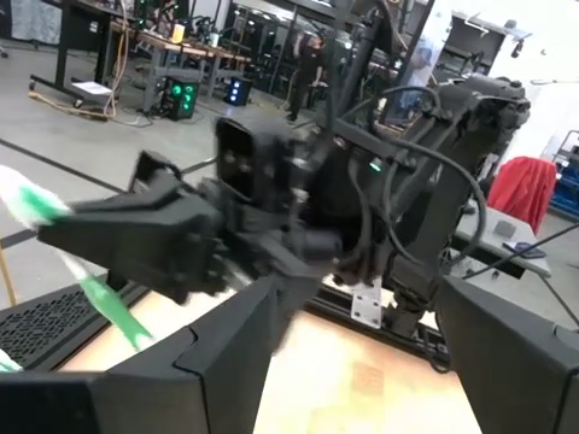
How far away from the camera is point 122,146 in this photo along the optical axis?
3.300m

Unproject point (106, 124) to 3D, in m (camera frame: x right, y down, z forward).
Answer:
(-1.645, -0.834, 3.664)

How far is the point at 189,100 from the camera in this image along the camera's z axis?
4.512m

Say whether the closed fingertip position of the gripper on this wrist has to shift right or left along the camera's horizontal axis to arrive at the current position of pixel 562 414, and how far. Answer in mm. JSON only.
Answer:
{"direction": "right", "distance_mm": 23}

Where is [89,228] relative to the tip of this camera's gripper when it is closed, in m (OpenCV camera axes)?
(-0.112, -0.015, 0.082)

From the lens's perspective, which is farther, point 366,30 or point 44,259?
point 44,259

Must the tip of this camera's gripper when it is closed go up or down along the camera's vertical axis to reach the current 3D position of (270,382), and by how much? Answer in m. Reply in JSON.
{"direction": "down", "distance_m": 0.177}

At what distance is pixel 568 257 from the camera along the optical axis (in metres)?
4.535

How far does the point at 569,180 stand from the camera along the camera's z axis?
180.70 inches

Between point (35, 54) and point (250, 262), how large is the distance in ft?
19.915

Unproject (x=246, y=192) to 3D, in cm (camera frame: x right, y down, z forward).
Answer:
(-2.7, -1.6, 25.2)

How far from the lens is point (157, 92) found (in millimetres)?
4355

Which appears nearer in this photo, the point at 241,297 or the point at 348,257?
the point at 241,297

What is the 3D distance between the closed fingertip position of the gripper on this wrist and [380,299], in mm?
598

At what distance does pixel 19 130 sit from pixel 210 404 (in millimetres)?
3547

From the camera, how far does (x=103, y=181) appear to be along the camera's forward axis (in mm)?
2650

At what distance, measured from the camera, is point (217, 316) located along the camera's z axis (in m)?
0.080

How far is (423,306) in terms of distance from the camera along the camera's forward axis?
0.585 metres

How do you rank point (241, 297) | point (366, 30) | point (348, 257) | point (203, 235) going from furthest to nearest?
point (366, 30) > point (348, 257) > point (203, 235) > point (241, 297)

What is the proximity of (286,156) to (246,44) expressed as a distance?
5323 millimetres

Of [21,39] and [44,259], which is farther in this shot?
[21,39]

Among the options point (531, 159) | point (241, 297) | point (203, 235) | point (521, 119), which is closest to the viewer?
point (241, 297)

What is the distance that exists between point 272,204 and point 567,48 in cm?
535.9

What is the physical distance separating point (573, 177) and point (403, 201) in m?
5.453

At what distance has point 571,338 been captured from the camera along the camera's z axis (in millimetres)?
64

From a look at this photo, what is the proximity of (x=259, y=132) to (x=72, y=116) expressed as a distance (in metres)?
3.922

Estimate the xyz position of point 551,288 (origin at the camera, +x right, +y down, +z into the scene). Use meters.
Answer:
(2.468, 0.676, 3.465)
